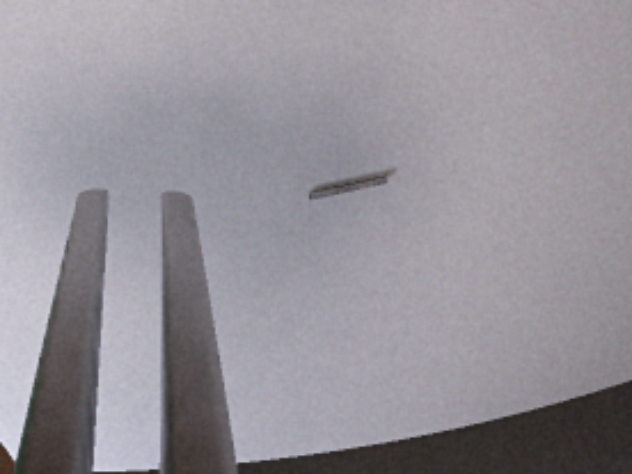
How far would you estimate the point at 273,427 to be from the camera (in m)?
0.447

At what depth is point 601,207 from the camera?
337 mm

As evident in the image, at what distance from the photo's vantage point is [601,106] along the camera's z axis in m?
0.280

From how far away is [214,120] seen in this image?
0.779ft

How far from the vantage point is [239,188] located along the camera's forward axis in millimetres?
267

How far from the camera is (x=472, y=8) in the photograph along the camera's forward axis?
226 mm

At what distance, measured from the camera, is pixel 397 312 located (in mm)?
363
